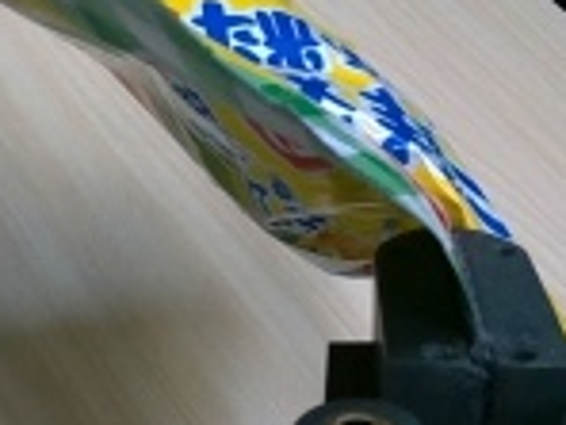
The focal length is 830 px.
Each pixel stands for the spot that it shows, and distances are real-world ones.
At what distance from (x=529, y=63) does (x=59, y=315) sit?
0.363m

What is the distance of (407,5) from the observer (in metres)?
0.505

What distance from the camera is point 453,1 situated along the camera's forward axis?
1.764ft

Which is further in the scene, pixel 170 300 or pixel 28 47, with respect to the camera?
pixel 28 47

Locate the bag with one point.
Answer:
(292, 97)

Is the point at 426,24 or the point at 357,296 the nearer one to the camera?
the point at 357,296

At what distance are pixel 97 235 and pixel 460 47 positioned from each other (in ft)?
0.943

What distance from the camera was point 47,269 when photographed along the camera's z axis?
271 mm

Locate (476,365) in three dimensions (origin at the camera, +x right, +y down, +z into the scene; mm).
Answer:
(20, 16, 82)

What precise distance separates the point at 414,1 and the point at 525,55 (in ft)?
0.259

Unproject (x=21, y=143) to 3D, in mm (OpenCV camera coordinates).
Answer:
(-91, -24, 306)

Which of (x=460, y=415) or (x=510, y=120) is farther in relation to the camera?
(x=510, y=120)

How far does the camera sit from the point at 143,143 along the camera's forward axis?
32.9cm

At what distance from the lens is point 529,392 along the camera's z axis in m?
0.080

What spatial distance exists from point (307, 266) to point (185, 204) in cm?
5.1

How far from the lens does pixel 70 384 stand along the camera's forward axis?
9.61 inches

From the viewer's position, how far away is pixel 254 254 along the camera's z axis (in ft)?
1.009

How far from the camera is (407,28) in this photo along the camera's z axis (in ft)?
1.583
